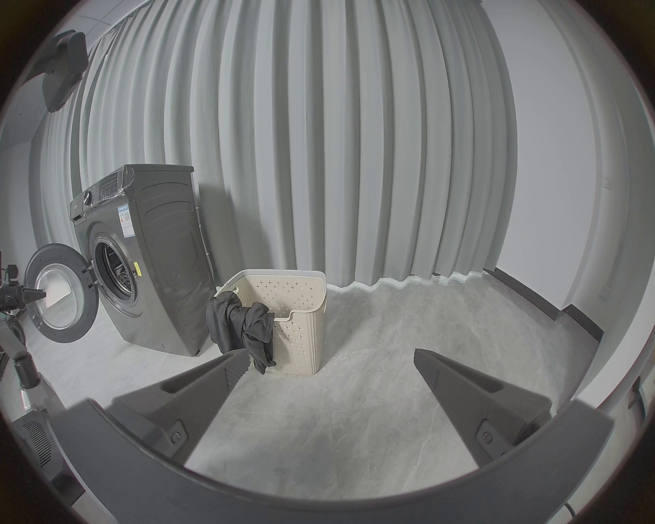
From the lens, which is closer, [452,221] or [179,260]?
[179,260]

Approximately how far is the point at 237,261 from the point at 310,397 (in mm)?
922

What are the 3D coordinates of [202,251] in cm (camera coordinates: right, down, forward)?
(-65.6, -4.8, 81.1)

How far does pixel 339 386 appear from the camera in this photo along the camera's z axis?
0.589 m

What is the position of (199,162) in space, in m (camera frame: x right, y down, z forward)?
(-0.732, -0.563, 0.790)

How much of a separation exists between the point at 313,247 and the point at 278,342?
633mm

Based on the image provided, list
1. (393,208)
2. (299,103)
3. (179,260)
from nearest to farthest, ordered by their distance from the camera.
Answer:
(179,260), (299,103), (393,208)

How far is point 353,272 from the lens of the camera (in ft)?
4.009

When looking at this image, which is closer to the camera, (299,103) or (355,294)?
(299,103)

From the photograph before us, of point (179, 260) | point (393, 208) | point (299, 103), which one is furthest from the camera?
point (393, 208)

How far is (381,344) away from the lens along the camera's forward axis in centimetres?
77.3

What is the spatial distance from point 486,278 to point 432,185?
3.437ft

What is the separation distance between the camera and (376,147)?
876 millimetres

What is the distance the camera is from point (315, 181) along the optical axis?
934 millimetres

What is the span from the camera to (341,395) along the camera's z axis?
0.555 m

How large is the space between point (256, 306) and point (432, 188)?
1.181 m

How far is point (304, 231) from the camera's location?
41.14 inches

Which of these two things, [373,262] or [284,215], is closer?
[284,215]

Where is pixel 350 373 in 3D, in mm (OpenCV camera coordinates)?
(94, 456, 640)

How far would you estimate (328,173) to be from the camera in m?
0.952

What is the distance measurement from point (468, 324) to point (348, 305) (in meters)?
0.737

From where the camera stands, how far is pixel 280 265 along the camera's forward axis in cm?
110.2

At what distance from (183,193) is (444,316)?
1.530 metres
